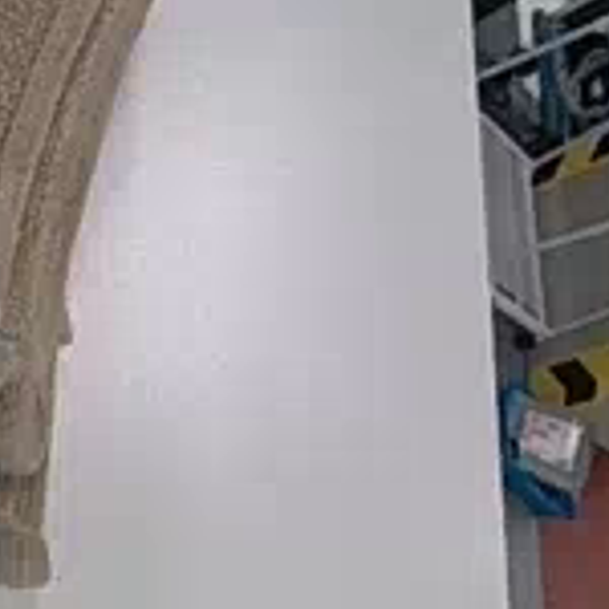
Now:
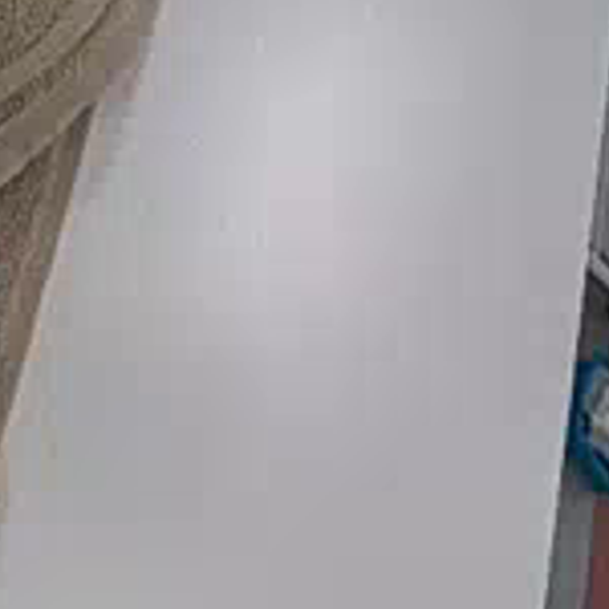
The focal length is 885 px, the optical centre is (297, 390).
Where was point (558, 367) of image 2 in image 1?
[471, 281]
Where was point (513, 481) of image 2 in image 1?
[447, 384]
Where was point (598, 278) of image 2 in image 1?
[502, 310]
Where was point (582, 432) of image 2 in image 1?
[513, 459]
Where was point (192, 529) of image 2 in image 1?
[129, 408]
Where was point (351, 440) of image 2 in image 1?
[279, 333]
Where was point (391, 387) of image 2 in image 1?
[312, 285]
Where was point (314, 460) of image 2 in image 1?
[245, 349]
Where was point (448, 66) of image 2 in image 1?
out of view
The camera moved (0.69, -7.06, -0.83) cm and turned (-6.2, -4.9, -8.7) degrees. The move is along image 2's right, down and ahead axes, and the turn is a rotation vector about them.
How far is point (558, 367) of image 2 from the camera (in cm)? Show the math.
Same point in image 1: (471, 281)
Lens distortion: small
Corrected for the turn = (471, 281) rotated by (6.2, 4.9, 8.7) degrees = (578, 214)
Disparity in y = 214 - 367 = -153 px
Pixels from centre = 214 - 390 = -176 px
Depth = (focal length * move down - pixels from centre * move ahead) / disparity = (885 * (-7.06) - (-176) * (-0.83)) / (-153) = (-6248.1 - 146.08) / (-153) = -6394.18 / (-153) = 41.8 cm
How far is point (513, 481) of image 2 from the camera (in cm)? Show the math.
Same point in image 1: (447, 384)
Lens distortion: small
Corrected for the turn = (447, 384) rotated by (6.2, 4.9, 8.7) degrees = (534, 316)
Disparity in y = 316 - 481 = -165 px
Pixels from centre = 316 - 390 = -74 px
Depth = (focal length * move down - pixels from centre * move ahead) / disparity = (885 * (-7.06) - (-74) * (-0.83)) / (-165) = (-6248.1 - 61.42) / (-165) = -6309.52 / (-165) = 38.2 cm
